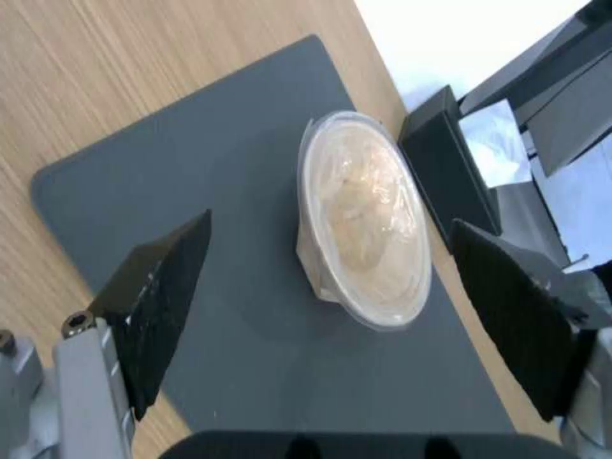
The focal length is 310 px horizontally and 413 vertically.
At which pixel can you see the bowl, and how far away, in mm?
(366,217), 344 mm

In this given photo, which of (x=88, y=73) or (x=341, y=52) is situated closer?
(x=88, y=73)

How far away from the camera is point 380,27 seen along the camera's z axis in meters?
0.629

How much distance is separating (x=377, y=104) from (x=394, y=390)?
0.366 meters

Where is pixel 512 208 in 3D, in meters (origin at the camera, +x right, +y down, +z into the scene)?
(1.814, -0.158, 2.679)

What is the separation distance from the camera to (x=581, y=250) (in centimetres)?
242.5

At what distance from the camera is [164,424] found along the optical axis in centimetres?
18.1

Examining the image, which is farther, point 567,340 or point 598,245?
point 598,245

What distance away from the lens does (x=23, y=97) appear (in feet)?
0.567

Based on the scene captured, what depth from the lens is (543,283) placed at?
3.37 inches

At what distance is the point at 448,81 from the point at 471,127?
0.401 ft

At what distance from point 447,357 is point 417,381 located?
0.102m

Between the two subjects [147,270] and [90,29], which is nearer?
[147,270]

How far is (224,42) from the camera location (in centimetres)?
30.7

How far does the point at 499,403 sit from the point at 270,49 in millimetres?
568

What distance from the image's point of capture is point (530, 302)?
88 mm

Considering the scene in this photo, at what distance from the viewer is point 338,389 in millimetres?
280

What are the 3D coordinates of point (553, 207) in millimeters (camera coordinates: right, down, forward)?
(1959, -151, 2415)
